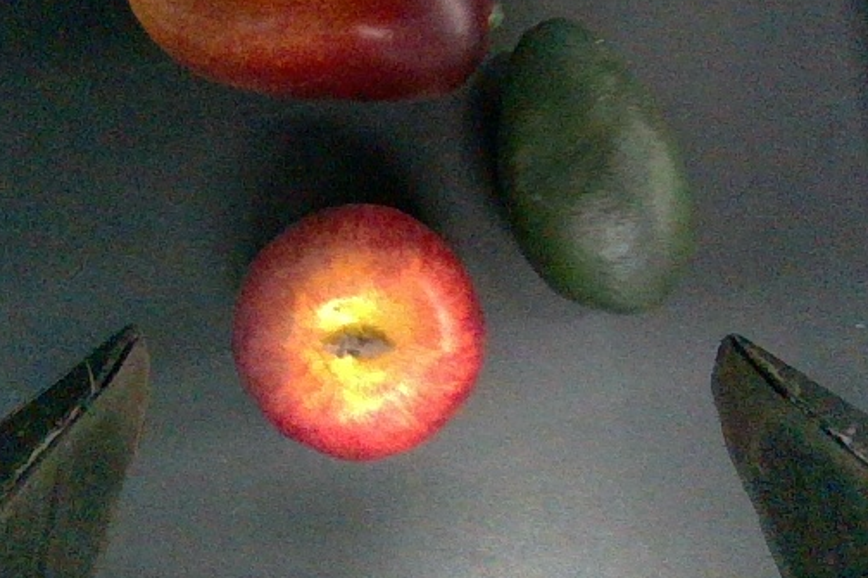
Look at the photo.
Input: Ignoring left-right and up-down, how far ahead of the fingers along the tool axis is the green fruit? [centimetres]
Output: 10.3 centimetres
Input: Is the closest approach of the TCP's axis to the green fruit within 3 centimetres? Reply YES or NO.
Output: NO
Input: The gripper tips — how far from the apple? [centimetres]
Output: 8.5 centimetres
